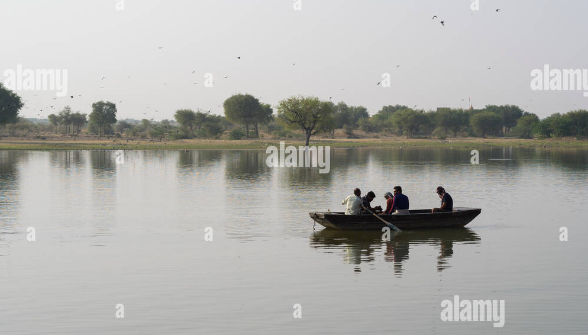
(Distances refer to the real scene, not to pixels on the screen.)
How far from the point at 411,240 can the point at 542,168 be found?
52.2 m

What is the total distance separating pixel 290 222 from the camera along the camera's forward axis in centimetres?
3307

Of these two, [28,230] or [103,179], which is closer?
[28,230]

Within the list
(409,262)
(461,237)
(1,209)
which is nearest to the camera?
(409,262)

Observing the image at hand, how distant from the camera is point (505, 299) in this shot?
17.9 metres

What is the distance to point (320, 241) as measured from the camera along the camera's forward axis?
27319 millimetres

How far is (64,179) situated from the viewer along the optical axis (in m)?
59.3

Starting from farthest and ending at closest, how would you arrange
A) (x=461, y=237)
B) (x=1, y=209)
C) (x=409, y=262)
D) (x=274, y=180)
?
(x=274, y=180) → (x=1, y=209) → (x=461, y=237) → (x=409, y=262)

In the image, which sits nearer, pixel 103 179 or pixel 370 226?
pixel 370 226

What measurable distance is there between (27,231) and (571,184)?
133 ft

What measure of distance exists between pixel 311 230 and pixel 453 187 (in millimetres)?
24369

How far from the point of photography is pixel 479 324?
15.6m

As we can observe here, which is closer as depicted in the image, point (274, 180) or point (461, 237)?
point (461, 237)

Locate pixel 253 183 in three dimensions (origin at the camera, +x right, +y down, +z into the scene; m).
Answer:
(-3.26, 1.27, 56.32)

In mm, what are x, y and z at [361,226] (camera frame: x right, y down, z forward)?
(2775, 2432, 28775)

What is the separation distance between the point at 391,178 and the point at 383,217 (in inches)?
1290

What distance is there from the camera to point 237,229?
101 ft

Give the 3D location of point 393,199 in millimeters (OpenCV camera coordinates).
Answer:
(4159, 1354, 29247)

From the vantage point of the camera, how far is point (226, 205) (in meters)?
40.4

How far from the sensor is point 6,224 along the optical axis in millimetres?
32462

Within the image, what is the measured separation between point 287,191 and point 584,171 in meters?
36.3

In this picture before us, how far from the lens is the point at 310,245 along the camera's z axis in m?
26.4

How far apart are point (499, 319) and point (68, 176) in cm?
5399
